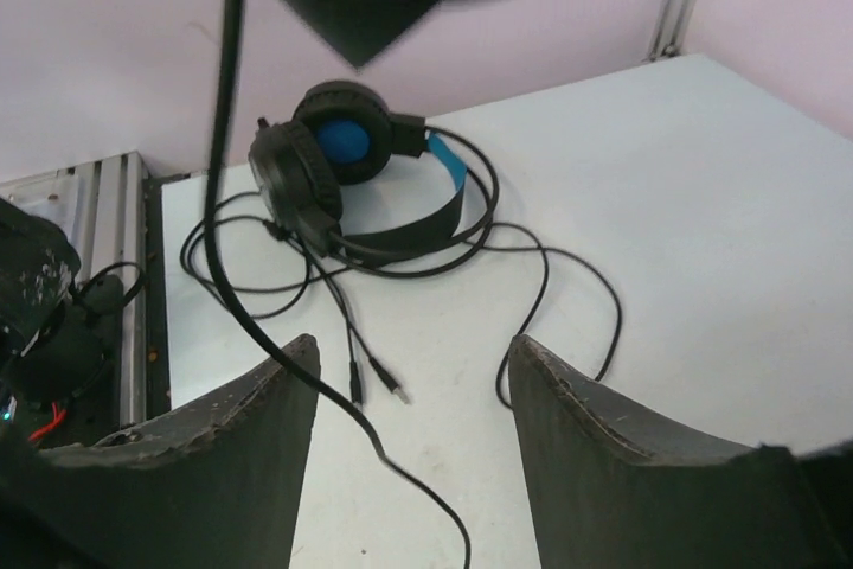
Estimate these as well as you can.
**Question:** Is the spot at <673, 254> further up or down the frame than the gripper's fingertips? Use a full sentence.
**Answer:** The spot at <673, 254> is further up in the frame.

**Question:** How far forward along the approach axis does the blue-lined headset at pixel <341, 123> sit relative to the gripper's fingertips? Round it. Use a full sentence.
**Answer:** The forward distance from the fingertips along the approach axis to the blue-lined headset at pixel <341, 123> is 13 in.

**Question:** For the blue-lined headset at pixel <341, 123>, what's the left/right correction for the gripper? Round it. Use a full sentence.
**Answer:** The lateral move that lines the hand up with the blue-lined headset at pixel <341, 123> is 3 in to the left.

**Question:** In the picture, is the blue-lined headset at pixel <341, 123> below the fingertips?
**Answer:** No.

